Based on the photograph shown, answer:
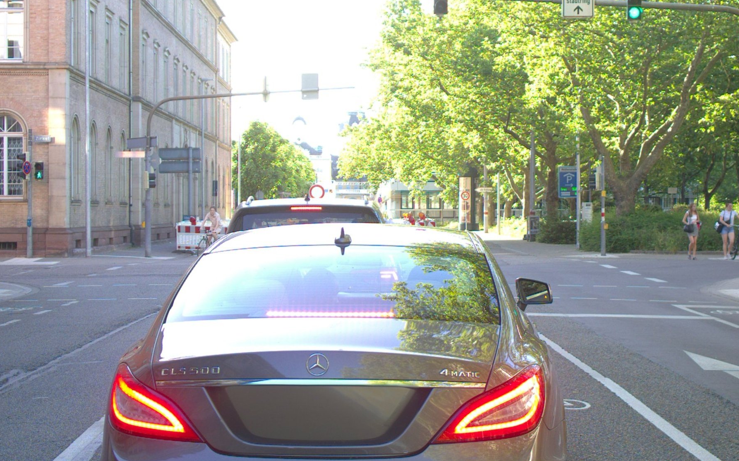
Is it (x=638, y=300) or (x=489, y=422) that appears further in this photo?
(x=638, y=300)

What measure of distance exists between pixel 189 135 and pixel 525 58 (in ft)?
63.4

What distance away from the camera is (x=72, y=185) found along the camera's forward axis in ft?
146

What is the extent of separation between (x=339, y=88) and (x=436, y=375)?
141 ft

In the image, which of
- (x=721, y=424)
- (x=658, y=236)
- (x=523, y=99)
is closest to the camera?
(x=721, y=424)

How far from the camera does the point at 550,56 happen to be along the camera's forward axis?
56191 mm

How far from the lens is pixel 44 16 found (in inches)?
1743

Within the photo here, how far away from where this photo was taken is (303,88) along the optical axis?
47859mm

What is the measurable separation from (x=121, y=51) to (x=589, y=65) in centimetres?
1726

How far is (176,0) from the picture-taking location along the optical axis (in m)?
63.9

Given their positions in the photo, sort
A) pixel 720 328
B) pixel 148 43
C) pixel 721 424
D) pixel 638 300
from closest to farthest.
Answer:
pixel 721 424 < pixel 720 328 < pixel 638 300 < pixel 148 43

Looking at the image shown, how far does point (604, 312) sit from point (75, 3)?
27.4 m

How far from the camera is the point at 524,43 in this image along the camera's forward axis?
56377 millimetres

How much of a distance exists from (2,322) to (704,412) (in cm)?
1183

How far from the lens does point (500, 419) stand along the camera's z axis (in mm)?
5080

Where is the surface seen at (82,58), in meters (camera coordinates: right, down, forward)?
(-9.04, -5.39, 44.70)

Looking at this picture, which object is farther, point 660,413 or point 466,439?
point 660,413

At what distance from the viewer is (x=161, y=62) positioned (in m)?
59.5

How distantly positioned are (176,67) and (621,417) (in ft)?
181

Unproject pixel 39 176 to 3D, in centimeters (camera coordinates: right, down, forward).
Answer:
(-1016, -165, 4372)

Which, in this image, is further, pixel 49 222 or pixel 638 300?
pixel 49 222

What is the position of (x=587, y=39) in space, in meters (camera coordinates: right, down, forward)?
(8.50, -7.42, 55.22)

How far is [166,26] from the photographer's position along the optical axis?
60980mm
